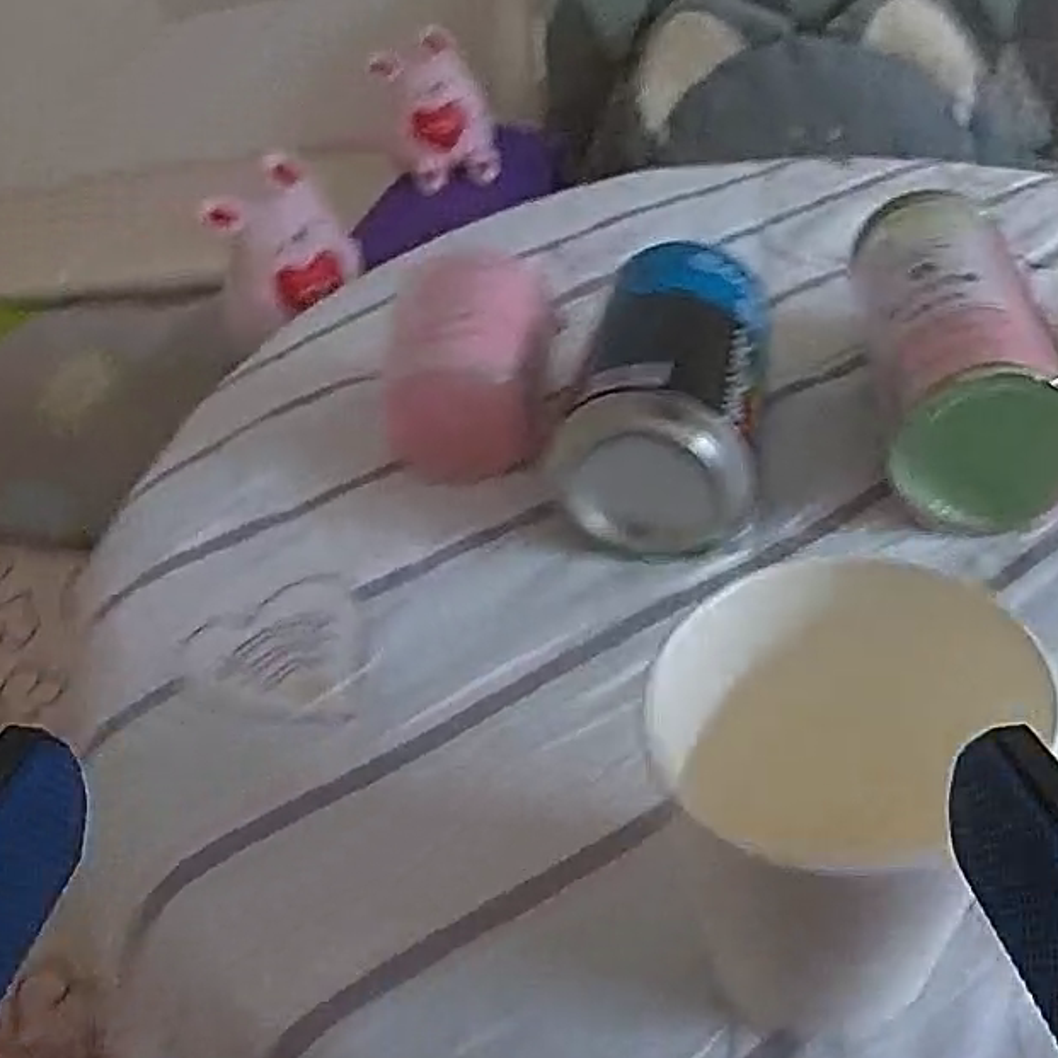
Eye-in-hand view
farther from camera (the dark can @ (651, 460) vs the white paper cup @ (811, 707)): dark can
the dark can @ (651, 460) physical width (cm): 6
